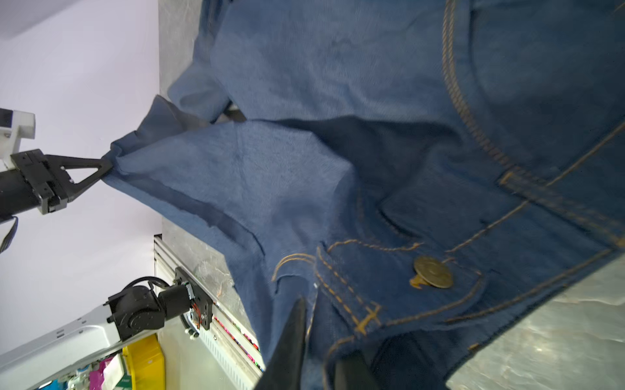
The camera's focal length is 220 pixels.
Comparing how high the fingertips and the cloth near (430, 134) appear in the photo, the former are lower.
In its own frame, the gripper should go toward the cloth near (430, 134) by 9 cm right and 5 cm up.
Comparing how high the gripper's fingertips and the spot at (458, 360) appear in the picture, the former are higher.
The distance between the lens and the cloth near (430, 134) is 17 cm.
